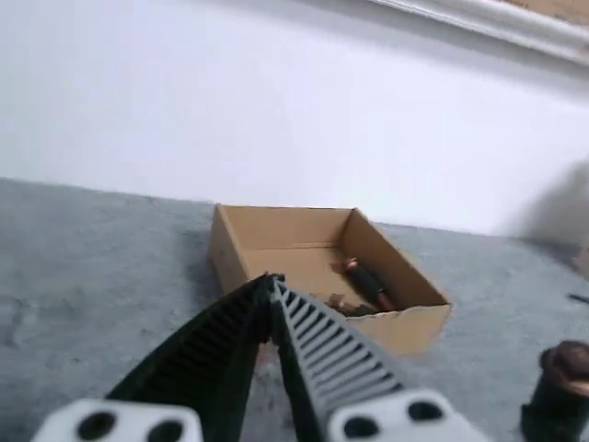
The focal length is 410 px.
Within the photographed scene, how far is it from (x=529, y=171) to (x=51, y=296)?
1.822ft

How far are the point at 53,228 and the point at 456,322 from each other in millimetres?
370

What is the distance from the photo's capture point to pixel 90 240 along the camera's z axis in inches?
14.36

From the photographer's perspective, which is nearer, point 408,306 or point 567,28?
point 408,306

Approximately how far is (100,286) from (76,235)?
0.251 ft

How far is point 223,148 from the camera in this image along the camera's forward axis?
0.453m

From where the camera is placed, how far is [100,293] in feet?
1.022

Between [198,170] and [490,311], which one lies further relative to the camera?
[198,170]

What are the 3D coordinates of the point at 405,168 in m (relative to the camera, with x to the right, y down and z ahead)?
(0.136, -0.064, 0.510)

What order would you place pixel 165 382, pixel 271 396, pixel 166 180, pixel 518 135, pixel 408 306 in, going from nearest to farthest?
pixel 165 382 < pixel 271 396 < pixel 408 306 < pixel 166 180 < pixel 518 135

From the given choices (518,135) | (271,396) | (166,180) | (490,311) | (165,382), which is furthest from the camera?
(518,135)

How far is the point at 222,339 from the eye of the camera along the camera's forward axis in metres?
0.099

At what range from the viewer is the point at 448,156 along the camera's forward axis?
0.512 m

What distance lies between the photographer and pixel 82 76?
39.4 centimetres

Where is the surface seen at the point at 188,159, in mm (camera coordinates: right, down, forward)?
(-116, -67, 452)

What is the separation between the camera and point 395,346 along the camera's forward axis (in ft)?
1.018

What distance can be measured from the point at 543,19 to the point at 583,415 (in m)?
0.460

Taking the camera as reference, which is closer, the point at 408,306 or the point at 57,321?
the point at 57,321

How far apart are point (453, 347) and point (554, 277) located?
0.250m

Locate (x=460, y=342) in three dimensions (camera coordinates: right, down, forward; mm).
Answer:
(141, 103, 354)

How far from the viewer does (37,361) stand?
249 millimetres

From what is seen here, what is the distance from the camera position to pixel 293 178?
1.597 feet

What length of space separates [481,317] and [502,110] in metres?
0.255
